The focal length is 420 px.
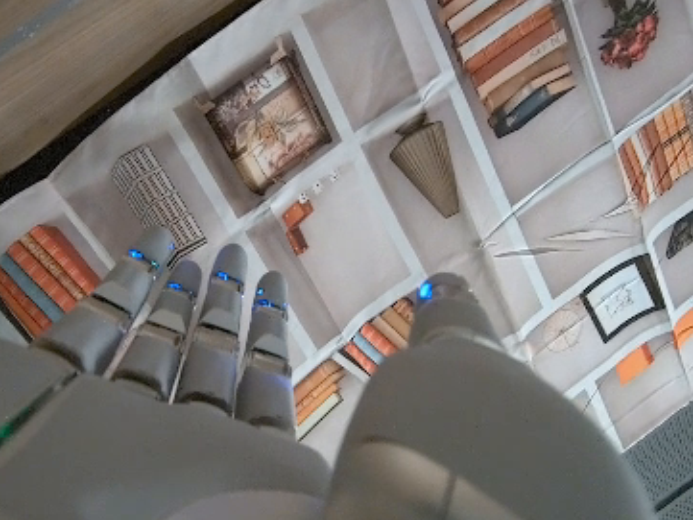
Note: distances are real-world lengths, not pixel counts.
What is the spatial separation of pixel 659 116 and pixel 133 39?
71.2 centimetres

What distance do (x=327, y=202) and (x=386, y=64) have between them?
0.563 ft

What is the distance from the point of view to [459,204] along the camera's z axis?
636mm

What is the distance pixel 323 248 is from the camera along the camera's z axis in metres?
0.591

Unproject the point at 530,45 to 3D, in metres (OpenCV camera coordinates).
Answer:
(0.228, -0.252, 0.633)

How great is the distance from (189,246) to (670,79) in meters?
0.701

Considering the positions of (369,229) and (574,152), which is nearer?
(369,229)

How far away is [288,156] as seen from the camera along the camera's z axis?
1.832 ft

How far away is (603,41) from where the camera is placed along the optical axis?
671 mm

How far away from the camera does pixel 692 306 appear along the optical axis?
793 millimetres

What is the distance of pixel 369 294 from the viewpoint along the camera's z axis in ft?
2.049

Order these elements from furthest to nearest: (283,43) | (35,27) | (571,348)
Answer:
(571,348), (283,43), (35,27)

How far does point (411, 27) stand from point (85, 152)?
42.7 cm

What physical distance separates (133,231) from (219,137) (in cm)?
15.6

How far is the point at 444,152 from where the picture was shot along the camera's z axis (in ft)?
2.016

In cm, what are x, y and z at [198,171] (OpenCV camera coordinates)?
(-18.4, -10.0, 51.0)

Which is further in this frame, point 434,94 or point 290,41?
point 434,94

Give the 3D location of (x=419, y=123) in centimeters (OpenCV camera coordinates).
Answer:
(8.8, -16.1, 60.0)

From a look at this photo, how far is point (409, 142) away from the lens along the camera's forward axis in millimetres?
603

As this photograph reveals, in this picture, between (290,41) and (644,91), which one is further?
(644,91)

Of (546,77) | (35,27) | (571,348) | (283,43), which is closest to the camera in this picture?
(35,27)

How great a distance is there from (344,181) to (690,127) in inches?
20.23

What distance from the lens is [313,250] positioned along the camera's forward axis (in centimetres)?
58.4
